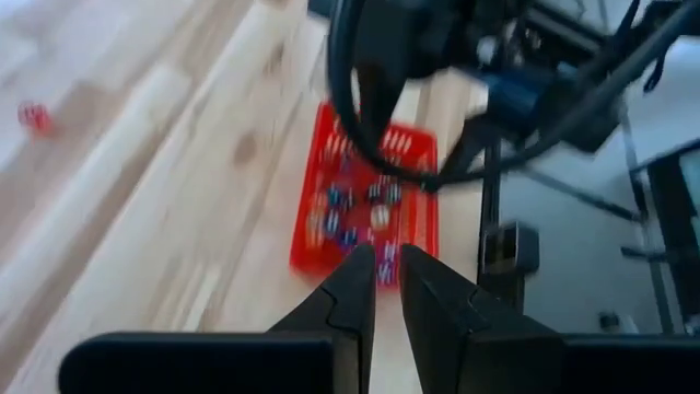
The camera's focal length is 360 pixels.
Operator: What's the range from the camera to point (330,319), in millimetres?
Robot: approx. 62 millimetres
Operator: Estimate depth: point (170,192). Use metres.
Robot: approx. 0.291 metres
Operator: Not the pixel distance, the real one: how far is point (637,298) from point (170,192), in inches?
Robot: approx. 79.9 inches
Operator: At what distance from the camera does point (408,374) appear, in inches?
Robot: approx. 11.4 inches
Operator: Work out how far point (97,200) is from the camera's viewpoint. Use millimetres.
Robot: approx. 271 millimetres
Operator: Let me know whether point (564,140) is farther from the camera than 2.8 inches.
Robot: yes
